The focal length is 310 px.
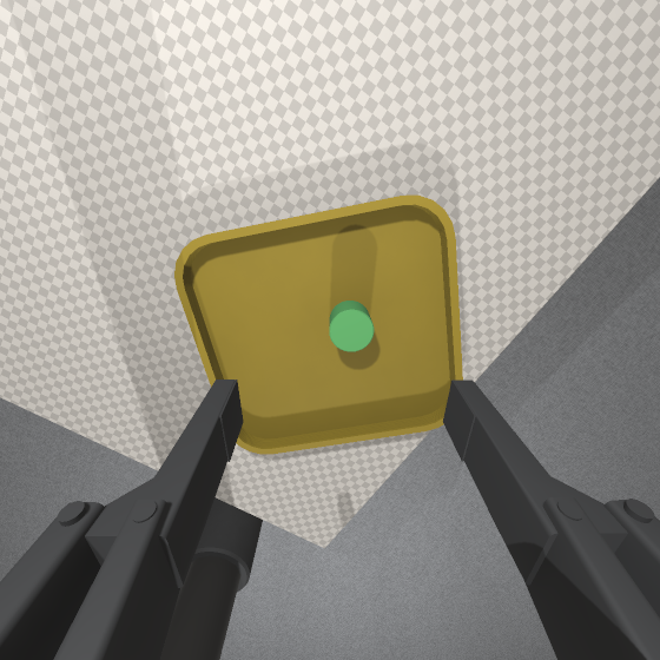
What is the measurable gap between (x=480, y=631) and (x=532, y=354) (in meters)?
1.548

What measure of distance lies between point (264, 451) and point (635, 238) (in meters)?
1.259

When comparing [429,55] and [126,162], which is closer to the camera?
[429,55]

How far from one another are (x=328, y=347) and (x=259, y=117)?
20.4cm

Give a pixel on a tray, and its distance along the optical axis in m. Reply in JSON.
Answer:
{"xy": [289, 307], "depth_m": 0.295}

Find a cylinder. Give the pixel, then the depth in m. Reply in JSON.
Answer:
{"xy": [350, 327], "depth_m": 0.265}

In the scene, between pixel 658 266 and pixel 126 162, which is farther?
pixel 658 266

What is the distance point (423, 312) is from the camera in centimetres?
29.6

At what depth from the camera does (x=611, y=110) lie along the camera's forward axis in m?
0.244

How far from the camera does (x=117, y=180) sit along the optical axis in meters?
0.263

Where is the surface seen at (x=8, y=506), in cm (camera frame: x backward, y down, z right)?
(-133.1, 75.6, -137.9)

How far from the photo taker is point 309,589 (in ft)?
4.909

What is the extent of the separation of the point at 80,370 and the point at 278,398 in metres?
0.207

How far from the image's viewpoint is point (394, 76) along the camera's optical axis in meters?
0.238

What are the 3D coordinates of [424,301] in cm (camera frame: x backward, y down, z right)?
(-29.2, -2.7, 8.9)

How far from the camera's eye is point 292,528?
39.4cm

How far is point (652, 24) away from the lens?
0.227m

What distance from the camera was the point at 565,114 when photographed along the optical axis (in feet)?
0.805

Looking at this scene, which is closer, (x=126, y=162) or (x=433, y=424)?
(x=126, y=162)
